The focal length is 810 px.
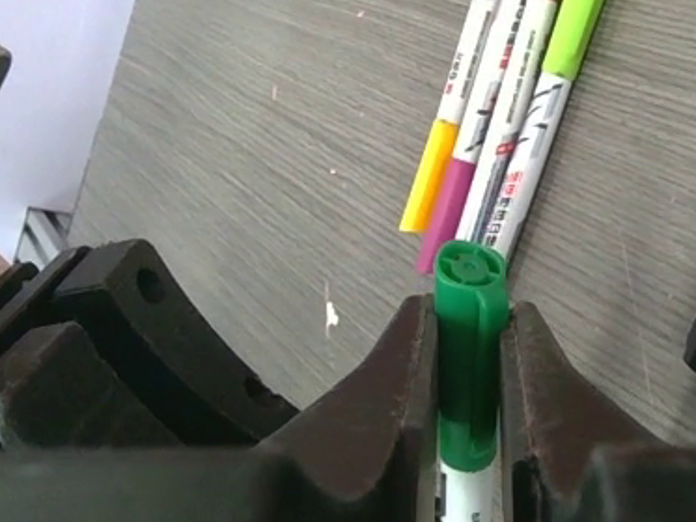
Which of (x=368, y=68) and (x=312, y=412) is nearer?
(x=312, y=412)

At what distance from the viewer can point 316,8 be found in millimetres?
372

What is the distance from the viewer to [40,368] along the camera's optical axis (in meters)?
0.135

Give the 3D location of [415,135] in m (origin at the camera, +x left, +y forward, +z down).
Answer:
(-0.026, 0.302, -0.047)

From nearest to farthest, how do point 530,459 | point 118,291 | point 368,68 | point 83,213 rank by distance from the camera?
point 530,459, point 118,291, point 368,68, point 83,213

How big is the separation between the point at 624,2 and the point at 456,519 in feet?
0.523

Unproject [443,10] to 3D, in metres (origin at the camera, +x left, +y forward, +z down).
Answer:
(-0.036, 0.298, -0.094)

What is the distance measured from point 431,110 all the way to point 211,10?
0.213m

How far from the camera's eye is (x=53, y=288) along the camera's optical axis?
0.162 meters

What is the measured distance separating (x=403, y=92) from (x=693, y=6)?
0.126 m

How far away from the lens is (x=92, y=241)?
56.7 cm

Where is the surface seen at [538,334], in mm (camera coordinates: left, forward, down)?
(-28, 118, 11)

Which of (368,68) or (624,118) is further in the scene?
(368,68)

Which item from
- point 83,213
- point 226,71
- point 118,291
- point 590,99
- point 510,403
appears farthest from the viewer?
point 83,213

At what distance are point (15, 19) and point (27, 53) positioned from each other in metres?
0.025

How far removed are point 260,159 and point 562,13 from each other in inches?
7.68

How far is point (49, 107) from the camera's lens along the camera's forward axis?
65.1 cm

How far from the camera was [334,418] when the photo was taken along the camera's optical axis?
0.091 metres

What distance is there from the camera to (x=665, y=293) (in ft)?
0.681

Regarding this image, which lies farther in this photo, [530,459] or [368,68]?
[368,68]

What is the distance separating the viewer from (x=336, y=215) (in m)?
0.339

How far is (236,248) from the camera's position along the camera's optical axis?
406 millimetres

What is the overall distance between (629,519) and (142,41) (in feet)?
1.788
